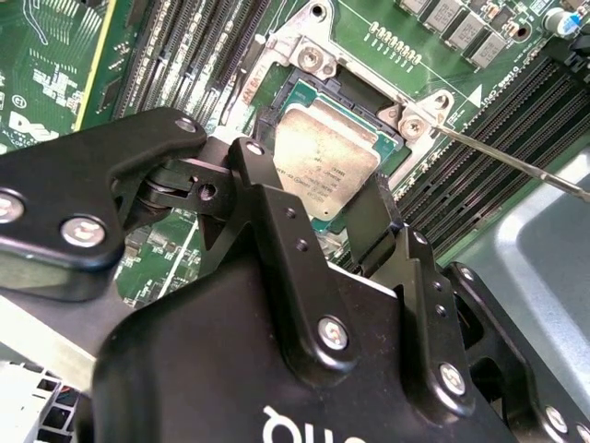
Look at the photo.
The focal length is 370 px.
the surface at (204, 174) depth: 10.8 centimeters.
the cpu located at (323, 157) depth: 14.3 centimeters.
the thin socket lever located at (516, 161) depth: 10.0 centimeters.
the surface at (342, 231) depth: 17.5 centimeters.
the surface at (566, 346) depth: 12.4 centimeters.
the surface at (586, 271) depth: 13.1 centimeters.
